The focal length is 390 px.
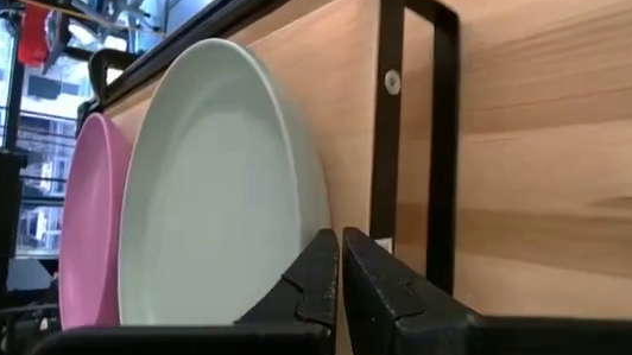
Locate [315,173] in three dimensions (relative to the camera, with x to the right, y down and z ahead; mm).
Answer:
(0, -1, 125)

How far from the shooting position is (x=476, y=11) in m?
0.15

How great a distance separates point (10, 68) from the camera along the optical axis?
2785 mm

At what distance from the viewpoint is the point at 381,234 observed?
12.6 centimetres

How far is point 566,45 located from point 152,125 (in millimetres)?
209

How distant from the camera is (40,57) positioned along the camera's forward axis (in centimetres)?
223.8

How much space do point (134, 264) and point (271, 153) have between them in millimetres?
141

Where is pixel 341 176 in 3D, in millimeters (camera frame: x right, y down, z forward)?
(9, 0, 139)

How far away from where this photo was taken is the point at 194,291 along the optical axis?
20.8 cm

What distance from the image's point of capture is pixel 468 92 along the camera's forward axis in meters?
0.15

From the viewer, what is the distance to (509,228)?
13.3 cm

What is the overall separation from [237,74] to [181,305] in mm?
131

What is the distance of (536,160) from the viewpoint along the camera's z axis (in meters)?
0.13

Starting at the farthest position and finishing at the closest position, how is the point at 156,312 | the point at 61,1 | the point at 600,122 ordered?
the point at 61,1 → the point at 156,312 → the point at 600,122

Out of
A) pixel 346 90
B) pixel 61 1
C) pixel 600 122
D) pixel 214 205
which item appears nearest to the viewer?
pixel 600 122

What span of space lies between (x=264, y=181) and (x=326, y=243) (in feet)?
0.27

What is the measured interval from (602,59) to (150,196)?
23.8cm

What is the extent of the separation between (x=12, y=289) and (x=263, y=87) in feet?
3.11

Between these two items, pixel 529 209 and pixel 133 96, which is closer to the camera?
pixel 529 209

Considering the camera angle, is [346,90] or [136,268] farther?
[136,268]

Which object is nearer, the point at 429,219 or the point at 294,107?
the point at 294,107

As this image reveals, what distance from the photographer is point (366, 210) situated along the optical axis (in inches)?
5.01

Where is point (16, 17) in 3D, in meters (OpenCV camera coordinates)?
(-1.813, -0.969, 2.245)
